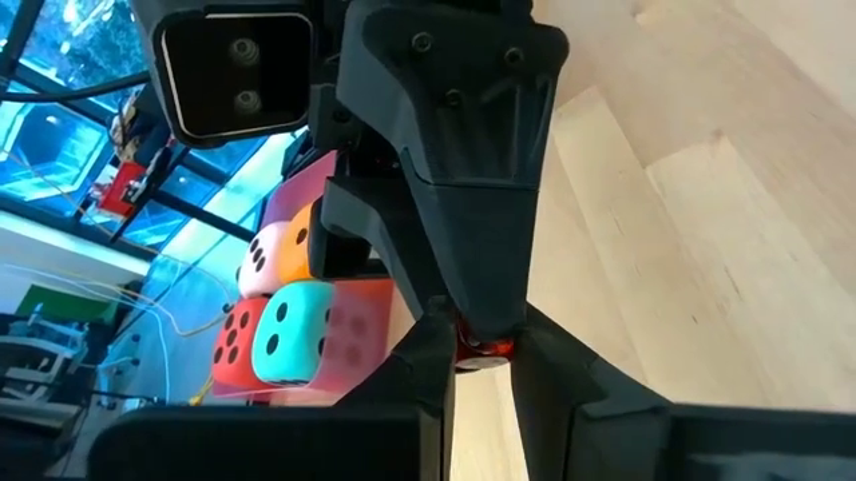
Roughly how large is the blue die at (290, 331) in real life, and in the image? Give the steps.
True size ~ 8.0 cm
Edges: (280, 382), (300, 283)
Size in the image = sqrt((300 - 280)**2 + (382 - 283)**2) = 101 px
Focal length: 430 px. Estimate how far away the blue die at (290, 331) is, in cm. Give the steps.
Distance from the camera = focal length * true size / size in the image = 430 * 8.0 / 101 = 34.1 cm
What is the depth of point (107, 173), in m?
2.252
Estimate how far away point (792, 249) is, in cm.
21.5
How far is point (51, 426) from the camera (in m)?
2.837
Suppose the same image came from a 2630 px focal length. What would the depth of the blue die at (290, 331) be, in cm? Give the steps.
Distance from the camera = focal length * true size / size in the image = 2630 * 8.0 / 101 = 208.3 cm
